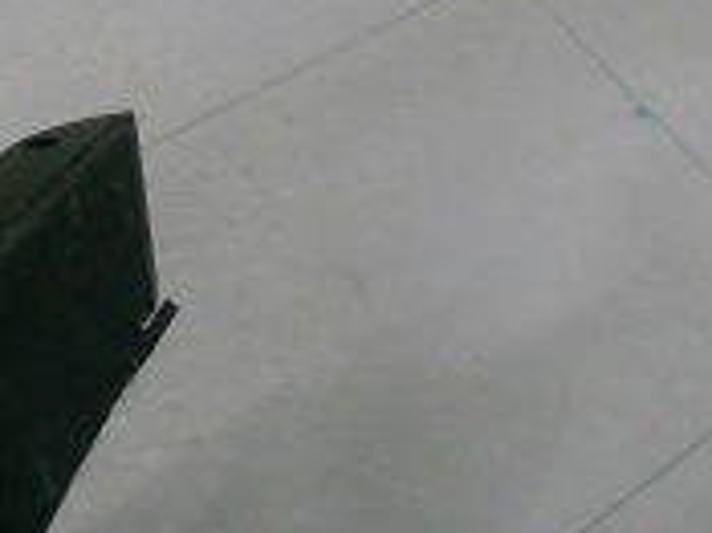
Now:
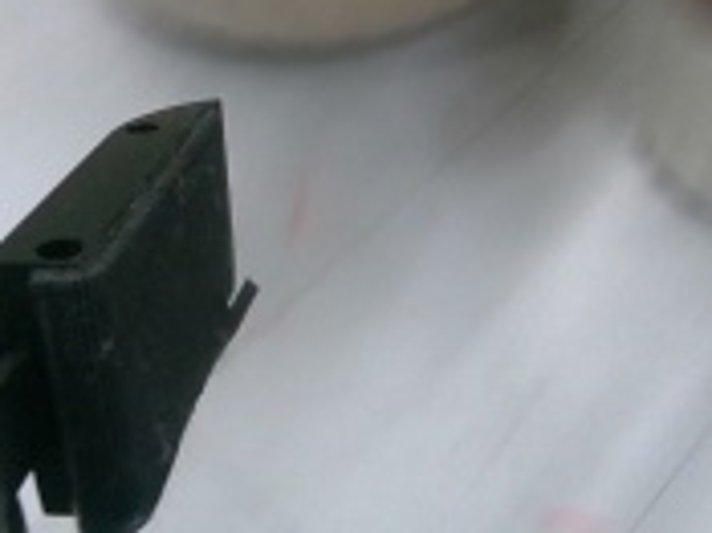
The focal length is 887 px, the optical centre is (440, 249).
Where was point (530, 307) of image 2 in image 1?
out of view
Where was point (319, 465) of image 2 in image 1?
[673, 43]
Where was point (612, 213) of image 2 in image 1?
out of view
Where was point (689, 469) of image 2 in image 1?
out of view
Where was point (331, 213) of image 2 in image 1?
out of view
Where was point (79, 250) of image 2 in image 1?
on the gripper
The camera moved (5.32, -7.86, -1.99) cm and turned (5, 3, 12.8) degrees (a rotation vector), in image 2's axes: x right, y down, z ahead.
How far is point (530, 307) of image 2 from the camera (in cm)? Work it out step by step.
In image 1: out of view, so can't triangulate
Estimated depth ≈ 21.0 cm
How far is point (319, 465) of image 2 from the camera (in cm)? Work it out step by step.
In image 1: (673, 43)
Lens distortion: small
With the camera's turn undone = (673, 43) rotated by (-5, -3, -12.8) degrees = (579, 85)
Shift in y = 85 - 465 = -380 px
Pixels from centre = 85 - 249 = -164 px
Depth = (focal length · move down - pixels from centre · move ahead) / shift = (887 · (-7.86) - (-164) · (-1.99)) / (-380) = (-6971.82 - 326.36) / (-380) = -7298.18 / (-380) = 19.2 cm
